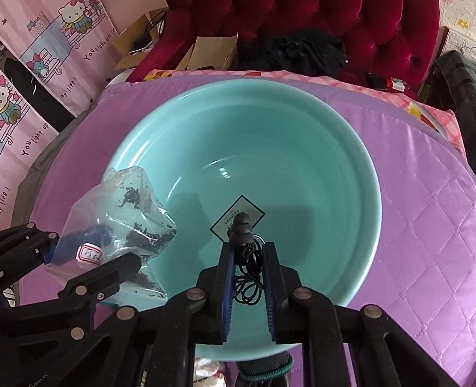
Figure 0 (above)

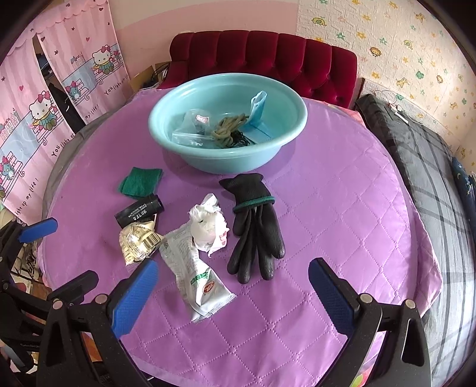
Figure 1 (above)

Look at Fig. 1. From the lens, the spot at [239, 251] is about 0.225m away.
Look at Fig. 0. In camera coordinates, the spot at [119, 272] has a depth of 0.123m.
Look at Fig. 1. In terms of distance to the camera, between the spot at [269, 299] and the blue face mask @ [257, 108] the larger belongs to the blue face mask @ [257, 108].
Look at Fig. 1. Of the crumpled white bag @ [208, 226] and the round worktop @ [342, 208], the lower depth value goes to the crumpled white bag.
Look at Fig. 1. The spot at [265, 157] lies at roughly 0.279m from the camera.
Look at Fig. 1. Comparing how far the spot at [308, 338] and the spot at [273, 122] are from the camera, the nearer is the spot at [308, 338].
